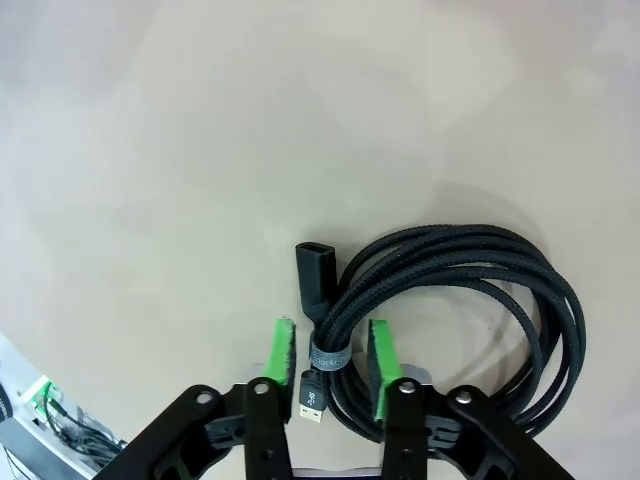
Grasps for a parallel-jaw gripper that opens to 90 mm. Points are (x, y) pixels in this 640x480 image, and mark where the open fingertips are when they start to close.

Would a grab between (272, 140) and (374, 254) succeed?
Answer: No

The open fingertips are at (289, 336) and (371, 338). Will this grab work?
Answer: Yes

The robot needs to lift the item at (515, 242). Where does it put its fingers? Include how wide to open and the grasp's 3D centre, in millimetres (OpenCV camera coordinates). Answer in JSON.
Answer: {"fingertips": [[450, 195], [460, 313]], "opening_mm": 53, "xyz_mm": [55, 4, 142]}

